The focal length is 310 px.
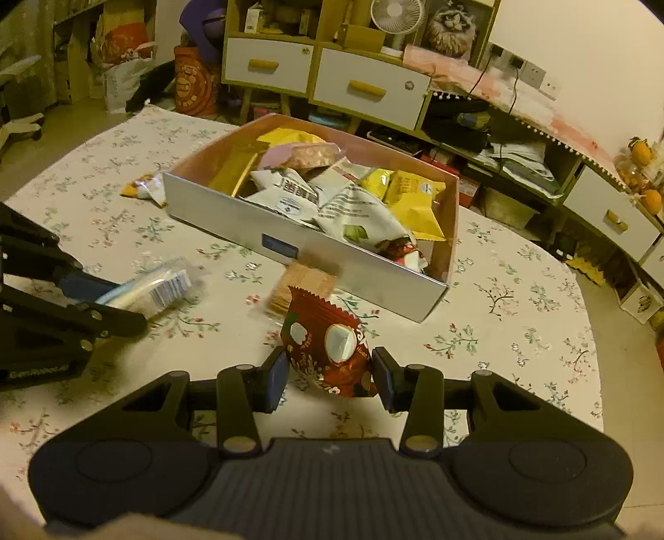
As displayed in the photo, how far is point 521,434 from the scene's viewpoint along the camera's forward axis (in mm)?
52

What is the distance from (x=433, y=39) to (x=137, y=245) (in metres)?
1.172

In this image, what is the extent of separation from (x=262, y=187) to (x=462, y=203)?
91.6 centimetres

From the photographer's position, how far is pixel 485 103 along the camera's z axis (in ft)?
2.374

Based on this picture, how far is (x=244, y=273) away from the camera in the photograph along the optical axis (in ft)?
0.764

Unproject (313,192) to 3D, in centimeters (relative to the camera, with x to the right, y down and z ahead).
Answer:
(-1.4, -7.5, 25.1)

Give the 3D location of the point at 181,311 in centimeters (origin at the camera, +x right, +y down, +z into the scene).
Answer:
(-10.4, 2.1, 20.0)

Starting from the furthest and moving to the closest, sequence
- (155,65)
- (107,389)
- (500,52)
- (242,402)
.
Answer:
(155,65)
(500,52)
(107,389)
(242,402)

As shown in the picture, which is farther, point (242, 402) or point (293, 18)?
point (293, 18)

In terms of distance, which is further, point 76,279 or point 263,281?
point 263,281

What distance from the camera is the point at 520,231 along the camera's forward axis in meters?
0.989

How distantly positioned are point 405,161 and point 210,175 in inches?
8.69

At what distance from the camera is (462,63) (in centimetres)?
77.8

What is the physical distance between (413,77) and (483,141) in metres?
0.295

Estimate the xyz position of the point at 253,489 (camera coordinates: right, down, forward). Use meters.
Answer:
(-0.013, 0.035, 0.043)

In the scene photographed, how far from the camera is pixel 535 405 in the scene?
0.064 metres

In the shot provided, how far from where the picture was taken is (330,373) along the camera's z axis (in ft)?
0.401

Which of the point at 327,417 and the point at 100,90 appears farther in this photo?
the point at 100,90

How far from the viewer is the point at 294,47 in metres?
0.809

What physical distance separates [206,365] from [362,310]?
0.120 metres

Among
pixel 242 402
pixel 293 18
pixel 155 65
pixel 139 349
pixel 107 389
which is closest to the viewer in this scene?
pixel 242 402

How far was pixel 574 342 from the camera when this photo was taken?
0.253 metres

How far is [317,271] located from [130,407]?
0.548 ft
